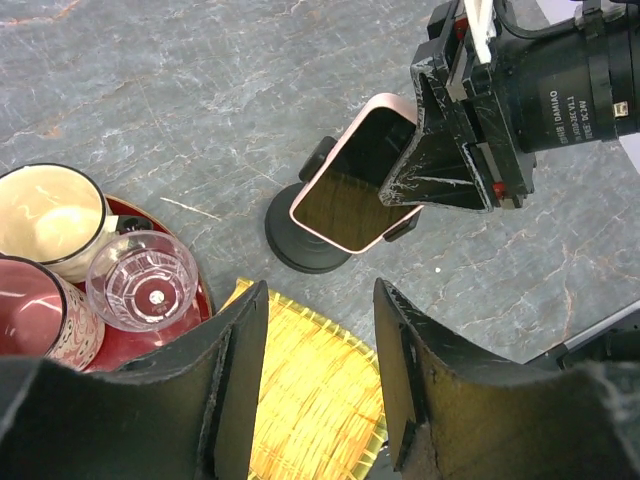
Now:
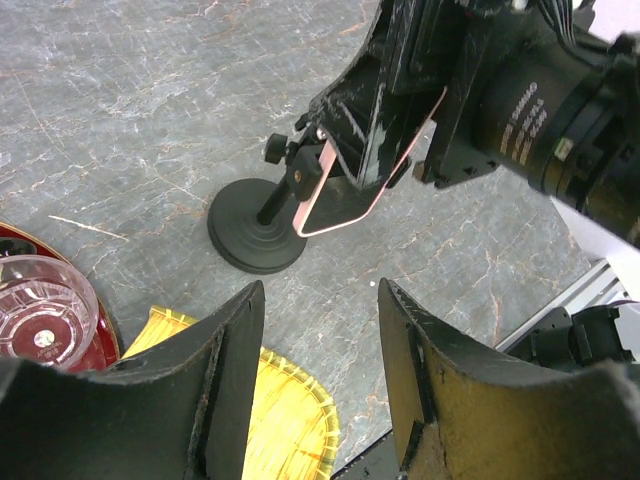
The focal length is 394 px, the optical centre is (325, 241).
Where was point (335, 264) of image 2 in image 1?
[402, 249]
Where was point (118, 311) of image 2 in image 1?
[211, 280]
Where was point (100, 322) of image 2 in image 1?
[198, 287]
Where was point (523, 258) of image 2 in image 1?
[606, 253]
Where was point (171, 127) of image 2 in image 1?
[258, 120]
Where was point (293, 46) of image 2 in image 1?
[373, 37]
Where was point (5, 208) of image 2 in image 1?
[130, 191]
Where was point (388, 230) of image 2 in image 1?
[457, 219]
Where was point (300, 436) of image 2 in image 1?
[359, 401]
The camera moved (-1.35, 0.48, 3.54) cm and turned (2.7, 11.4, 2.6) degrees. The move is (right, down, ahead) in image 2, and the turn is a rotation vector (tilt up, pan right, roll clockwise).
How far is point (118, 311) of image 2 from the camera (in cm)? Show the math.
In image 1: (211, 280)
Lens distortion: small
Corrected for the turn = (211, 280) rotated by (-2.7, -11.4, -2.6) degrees = (121, 310)
Disparity in x = 121 - 118 = 3 px, too small to triangulate
Depth ≈ 35.1 cm
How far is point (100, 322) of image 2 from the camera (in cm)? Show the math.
In image 1: (198, 287)
Lens distortion: small
Corrected for the turn = (198, 287) rotated by (-2.7, -11.4, -2.6) degrees = (106, 319)
Disparity in x = 106 - 100 = 6 px, too small to triangulate
Depth ≈ 32.2 cm
